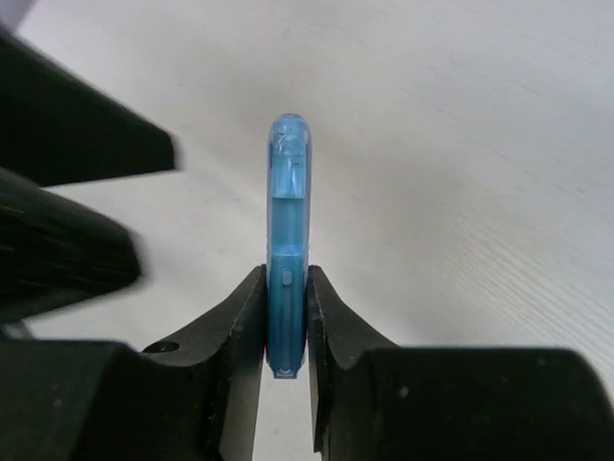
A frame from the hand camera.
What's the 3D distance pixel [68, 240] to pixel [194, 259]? 10.6 in
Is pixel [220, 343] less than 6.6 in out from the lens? yes
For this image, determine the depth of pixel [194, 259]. 13.3 in
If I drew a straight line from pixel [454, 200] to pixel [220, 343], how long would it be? 8.9 in
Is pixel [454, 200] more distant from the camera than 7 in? yes
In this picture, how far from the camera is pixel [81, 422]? 1.2 in
